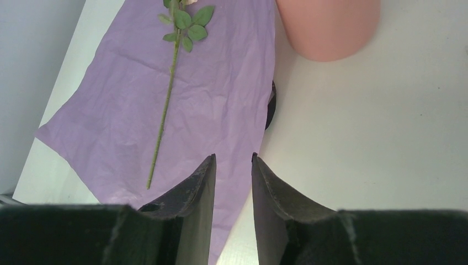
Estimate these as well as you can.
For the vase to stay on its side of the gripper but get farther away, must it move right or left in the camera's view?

Right.

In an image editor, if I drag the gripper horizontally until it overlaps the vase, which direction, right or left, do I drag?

Right.

